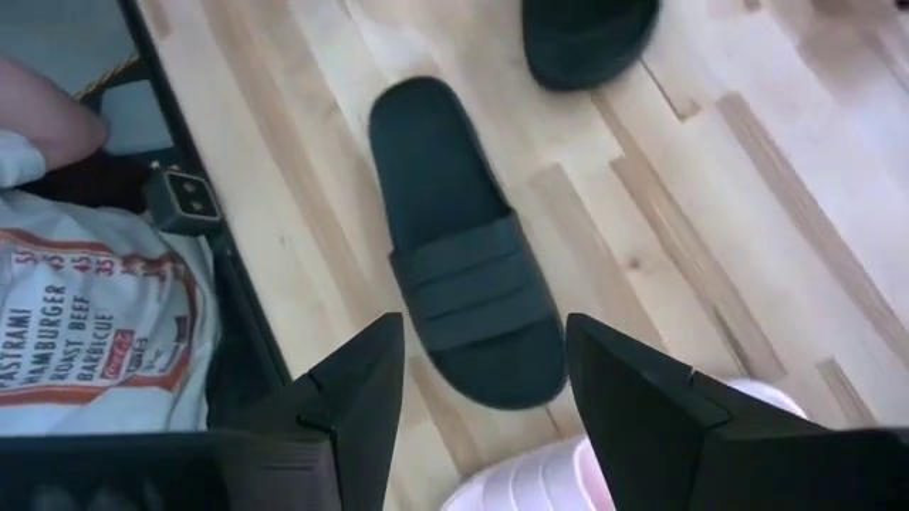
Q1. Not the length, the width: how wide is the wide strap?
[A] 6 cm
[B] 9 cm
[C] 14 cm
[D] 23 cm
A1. [B] 9 cm

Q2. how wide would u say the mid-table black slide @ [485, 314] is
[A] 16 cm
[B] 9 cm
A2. [B] 9 cm

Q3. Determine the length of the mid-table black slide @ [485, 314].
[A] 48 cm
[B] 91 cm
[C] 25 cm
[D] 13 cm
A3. [C] 25 cm

